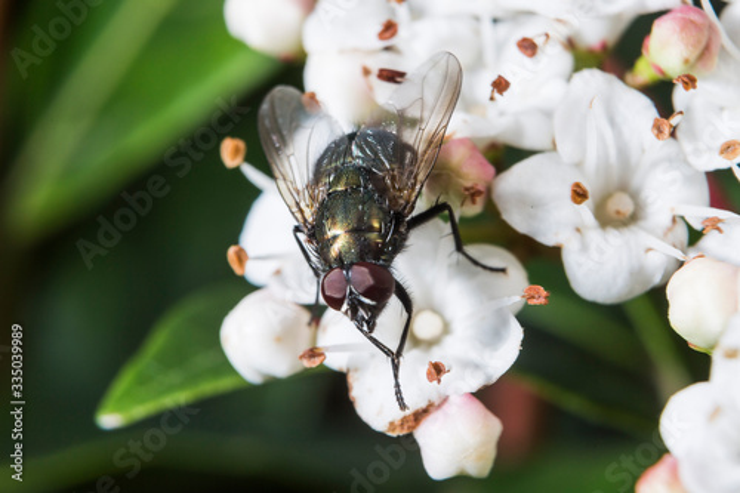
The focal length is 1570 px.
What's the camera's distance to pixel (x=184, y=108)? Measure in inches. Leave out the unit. 2.5
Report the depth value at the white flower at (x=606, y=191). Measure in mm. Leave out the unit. 53
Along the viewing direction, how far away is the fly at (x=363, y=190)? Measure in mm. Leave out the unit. 51
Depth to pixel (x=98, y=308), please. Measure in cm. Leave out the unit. 6.7
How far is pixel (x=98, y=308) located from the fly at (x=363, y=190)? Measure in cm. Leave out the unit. 2.0
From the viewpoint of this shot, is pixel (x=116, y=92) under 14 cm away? yes
